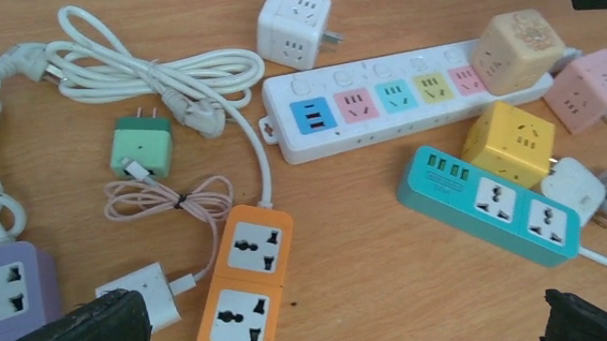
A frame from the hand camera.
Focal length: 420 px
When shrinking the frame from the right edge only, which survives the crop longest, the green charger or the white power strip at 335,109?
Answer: the green charger
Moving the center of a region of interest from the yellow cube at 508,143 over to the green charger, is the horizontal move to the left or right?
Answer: left
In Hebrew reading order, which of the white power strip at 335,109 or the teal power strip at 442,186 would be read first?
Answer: the teal power strip
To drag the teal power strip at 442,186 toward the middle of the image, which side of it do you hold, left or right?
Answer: left
